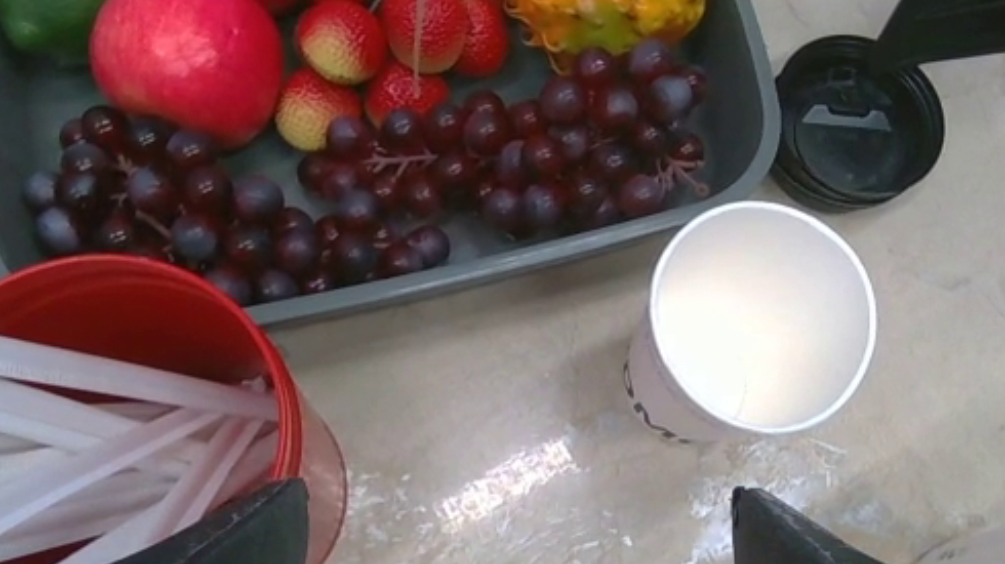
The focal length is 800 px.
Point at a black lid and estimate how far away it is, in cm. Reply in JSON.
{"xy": [860, 128], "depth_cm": 43.3}
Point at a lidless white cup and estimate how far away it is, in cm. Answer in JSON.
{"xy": [755, 343], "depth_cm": 38.3}
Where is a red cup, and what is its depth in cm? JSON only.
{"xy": [134, 310], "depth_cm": 25.4}
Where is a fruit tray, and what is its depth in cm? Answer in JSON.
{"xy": [3, 105], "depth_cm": 35.2}
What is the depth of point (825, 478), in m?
0.397
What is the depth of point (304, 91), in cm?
36.8
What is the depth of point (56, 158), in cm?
37.1
